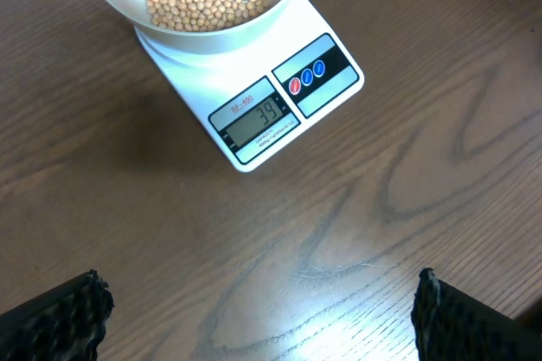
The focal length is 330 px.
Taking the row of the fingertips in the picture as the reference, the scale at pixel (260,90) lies above it.
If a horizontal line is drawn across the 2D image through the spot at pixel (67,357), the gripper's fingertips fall above it.
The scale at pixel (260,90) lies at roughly 298 mm from the camera.
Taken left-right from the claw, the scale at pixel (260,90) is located 4 mm to the left.
